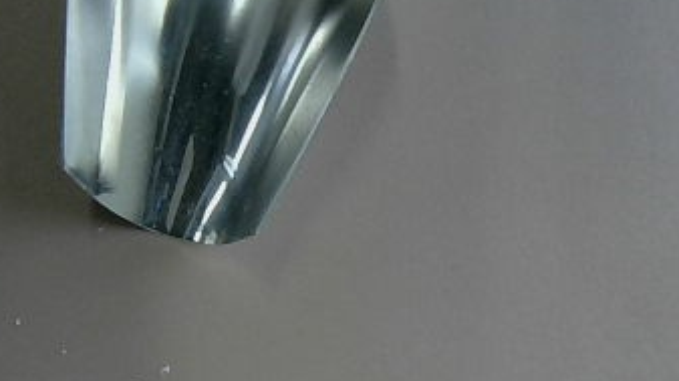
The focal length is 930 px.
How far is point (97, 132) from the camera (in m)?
0.30
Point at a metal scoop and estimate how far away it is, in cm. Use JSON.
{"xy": [218, 25], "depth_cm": 30.3}
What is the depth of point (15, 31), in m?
0.32
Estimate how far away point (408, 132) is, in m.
0.33
